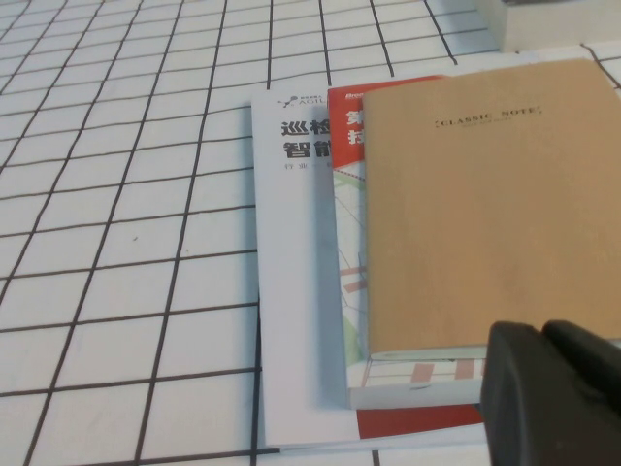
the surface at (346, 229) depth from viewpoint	31 centimeters
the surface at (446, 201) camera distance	30 centimeters
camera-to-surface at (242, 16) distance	61 centimeters
